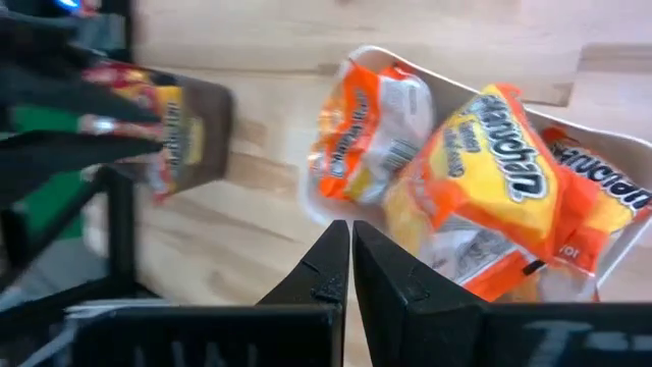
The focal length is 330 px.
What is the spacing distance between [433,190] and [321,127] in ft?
0.318

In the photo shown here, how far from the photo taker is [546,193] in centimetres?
14.4

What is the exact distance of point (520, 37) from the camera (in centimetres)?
24.7

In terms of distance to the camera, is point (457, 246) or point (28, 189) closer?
point (28, 189)

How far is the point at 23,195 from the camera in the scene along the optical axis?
0.146 m

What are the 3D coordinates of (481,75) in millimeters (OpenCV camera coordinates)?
(127, -85, 264)

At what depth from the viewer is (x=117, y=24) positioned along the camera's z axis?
1.638 feet

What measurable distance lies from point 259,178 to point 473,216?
0.290m

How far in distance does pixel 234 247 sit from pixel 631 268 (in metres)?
0.405

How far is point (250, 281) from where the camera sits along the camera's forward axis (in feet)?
1.461

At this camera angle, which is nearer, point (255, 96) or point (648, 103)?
point (648, 103)

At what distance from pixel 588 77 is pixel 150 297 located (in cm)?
65.6

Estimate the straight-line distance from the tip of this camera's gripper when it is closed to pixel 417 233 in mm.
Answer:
107

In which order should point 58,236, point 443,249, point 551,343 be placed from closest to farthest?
point 551,343, point 443,249, point 58,236

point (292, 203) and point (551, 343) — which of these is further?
point (292, 203)

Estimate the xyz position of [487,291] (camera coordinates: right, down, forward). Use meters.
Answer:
(0.095, 0.063, 0.190)

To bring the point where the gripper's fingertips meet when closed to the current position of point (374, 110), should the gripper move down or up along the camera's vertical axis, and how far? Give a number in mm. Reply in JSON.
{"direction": "up", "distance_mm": 67}

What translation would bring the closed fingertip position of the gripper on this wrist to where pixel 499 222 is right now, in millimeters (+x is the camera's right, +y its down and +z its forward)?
(73, 1, 46)

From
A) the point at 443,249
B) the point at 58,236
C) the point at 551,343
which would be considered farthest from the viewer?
the point at 58,236

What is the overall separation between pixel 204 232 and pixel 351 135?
33.5 centimetres

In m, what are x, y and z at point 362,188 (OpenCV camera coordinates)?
(0.028, 0.005, 0.241)

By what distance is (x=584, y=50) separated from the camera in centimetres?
22.8

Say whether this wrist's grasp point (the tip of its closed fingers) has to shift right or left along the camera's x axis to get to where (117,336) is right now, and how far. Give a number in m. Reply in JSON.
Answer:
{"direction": "left", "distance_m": 0.032}

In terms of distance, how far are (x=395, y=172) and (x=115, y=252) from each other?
1.865 ft

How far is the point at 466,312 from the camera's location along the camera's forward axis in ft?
0.129

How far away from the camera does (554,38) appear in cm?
23.6

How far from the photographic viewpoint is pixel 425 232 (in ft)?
0.650
